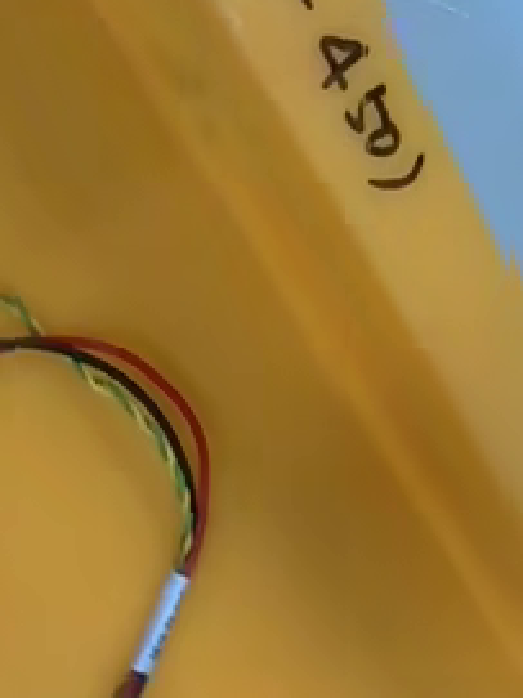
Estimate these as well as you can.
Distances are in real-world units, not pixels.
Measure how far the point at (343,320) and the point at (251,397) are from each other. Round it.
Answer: 1 inch
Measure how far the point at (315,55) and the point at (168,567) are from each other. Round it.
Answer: 5 inches
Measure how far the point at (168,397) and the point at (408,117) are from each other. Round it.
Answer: 3 inches
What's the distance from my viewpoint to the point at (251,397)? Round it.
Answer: 8 inches
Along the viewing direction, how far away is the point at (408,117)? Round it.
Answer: 5 inches
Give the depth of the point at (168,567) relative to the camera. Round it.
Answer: 8 inches
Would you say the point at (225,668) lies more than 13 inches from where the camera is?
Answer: No
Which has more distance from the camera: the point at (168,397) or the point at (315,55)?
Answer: The point at (168,397)
